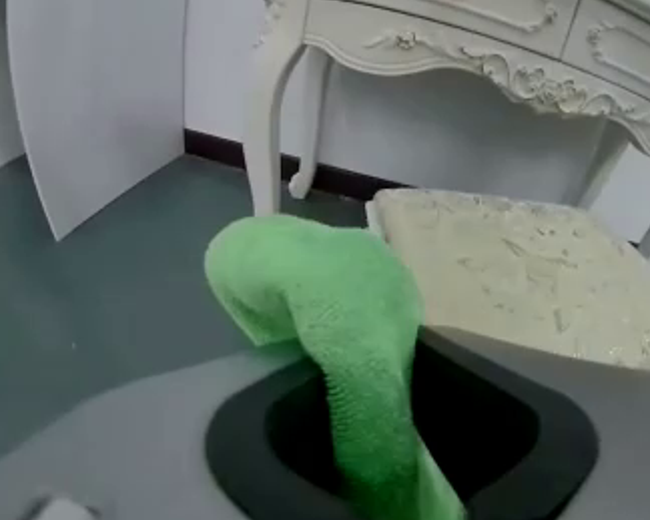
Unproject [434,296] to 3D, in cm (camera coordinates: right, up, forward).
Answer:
(7.6, -2.8, 21.0)

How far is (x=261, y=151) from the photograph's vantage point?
1.745 ft

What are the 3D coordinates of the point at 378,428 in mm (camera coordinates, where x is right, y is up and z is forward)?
(14, -53, 92)

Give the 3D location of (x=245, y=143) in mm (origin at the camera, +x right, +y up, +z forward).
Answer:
(-150, 204, 525)

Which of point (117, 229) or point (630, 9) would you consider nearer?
point (630, 9)

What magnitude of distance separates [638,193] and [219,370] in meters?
1.39

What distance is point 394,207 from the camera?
28.9 cm

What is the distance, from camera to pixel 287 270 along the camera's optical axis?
9.7cm

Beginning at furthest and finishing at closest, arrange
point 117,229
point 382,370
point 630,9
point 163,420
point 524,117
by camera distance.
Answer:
point 117,229
point 524,117
point 630,9
point 382,370
point 163,420

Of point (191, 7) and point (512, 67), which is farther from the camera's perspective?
point (191, 7)

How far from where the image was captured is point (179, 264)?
806 millimetres

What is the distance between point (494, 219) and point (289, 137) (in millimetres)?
828

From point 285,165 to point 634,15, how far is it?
1.04m

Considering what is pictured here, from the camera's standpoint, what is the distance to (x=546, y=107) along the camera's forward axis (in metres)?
0.36

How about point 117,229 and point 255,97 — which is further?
point 117,229

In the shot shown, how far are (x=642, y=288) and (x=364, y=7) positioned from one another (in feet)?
1.64

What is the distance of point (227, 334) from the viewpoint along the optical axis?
27.82 inches

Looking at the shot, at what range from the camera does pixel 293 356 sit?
0.313 ft

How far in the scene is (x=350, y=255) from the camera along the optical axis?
0.10 meters

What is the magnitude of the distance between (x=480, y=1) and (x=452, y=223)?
1.103ft

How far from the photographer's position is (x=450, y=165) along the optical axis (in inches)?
35.33

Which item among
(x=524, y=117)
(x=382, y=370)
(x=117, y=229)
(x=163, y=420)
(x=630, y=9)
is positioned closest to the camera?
(x=163, y=420)

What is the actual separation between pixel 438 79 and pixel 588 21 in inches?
20.28
